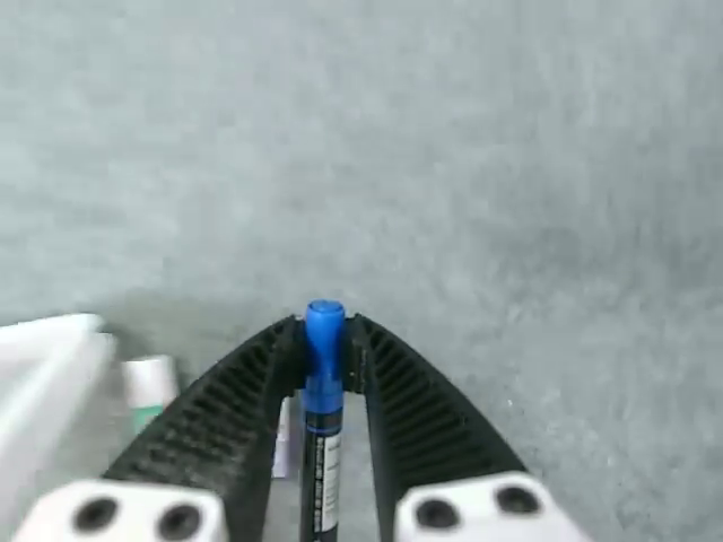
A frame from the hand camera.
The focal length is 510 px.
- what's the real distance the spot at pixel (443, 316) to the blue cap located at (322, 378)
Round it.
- 11 centimeters
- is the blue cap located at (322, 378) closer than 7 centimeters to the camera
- no
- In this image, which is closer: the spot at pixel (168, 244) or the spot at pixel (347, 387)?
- the spot at pixel (347, 387)
